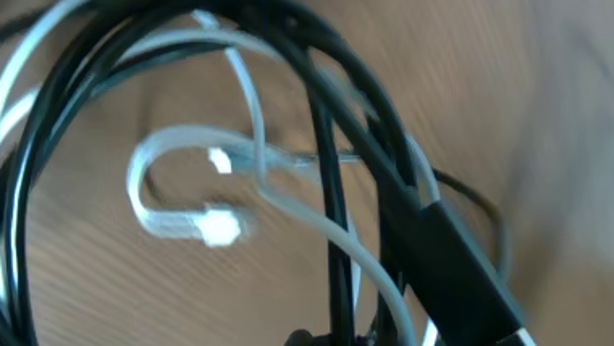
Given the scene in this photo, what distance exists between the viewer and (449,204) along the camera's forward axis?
0.388 meters

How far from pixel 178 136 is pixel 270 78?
53mm

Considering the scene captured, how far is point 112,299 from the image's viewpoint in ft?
0.822

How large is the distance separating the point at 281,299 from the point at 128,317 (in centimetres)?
9.2

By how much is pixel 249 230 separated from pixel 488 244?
0.248 m

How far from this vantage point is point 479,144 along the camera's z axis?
383 millimetres

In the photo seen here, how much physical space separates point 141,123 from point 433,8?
181 mm

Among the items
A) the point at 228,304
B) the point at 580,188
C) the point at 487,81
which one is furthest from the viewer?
the point at 580,188

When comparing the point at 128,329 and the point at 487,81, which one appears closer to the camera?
the point at 128,329

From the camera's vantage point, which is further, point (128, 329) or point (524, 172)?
point (524, 172)

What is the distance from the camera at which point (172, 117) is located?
235mm

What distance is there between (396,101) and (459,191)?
112mm

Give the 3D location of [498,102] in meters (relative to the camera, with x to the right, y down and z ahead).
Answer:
(0.142, -0.052, 0.380)

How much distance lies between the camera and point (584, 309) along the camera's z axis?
0.662 m

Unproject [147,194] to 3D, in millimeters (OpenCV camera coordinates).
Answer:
(-71, 10, 242)

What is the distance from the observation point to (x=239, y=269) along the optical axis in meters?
0.290

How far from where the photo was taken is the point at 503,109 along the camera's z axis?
0.385m

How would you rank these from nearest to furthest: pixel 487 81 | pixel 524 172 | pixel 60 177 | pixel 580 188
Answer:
pixel 60 177
pixel 487 81
pixel 524 172
pixel 580 188

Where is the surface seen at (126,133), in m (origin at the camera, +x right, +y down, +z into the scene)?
(-0.075, -0.017, 0.226)

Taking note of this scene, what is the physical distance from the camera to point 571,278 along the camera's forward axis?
0.595 metres

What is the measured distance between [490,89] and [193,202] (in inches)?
8.97

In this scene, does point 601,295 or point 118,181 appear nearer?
point 118,181

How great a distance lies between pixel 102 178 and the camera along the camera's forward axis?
0.746ft
